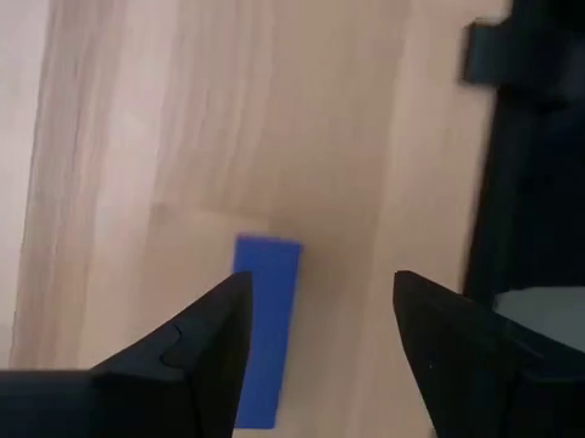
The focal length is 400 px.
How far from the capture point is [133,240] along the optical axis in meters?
0.16

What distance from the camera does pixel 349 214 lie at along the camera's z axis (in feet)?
0.56

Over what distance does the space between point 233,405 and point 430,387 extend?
0.139 ft

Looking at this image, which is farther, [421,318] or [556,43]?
[556,43]

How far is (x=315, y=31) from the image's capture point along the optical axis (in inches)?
6.33

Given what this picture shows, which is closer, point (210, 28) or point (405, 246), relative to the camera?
point (210, 28)

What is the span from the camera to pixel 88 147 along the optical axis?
0.493 feet

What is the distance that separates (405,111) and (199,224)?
0.325 ft

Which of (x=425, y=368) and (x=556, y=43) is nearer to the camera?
(x=425, y=368)

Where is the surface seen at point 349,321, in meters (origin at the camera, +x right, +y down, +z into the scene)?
(0.025, 0.045, 0.173)

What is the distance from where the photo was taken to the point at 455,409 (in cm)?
7.3

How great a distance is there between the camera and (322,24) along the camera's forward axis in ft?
0.53

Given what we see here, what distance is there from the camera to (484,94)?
17.4 cm

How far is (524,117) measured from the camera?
17.8cm

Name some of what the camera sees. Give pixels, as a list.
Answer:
- blue bar [265, 323]

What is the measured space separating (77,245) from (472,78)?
0.18m

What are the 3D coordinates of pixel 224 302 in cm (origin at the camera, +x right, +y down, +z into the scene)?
(-1.4, 1.8, 8.3)

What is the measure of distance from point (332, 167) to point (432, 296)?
91mm
